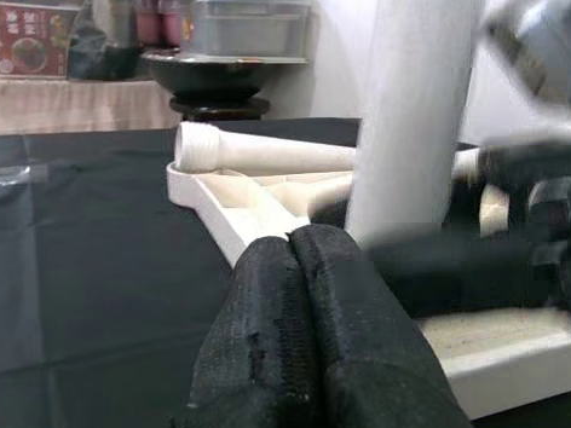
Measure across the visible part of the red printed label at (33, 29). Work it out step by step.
True size ≈ 15.6 cm
Edge pixels: (33, 5), (33, 75)
Size in the image = 75 - 5 = 70 px
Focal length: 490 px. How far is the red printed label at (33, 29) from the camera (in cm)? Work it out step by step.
Distance = focal length * true size / size in the image = 490 * 15.6 / 70 = 109.2 cm
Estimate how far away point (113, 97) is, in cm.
121.0
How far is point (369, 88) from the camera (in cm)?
13.7
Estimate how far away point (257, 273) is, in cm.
6.6
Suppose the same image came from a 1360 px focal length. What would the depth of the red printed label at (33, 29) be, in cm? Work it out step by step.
Distance = focal length * true size / size in the image = 1360 * 15.6 / 70 = 303.1 cm
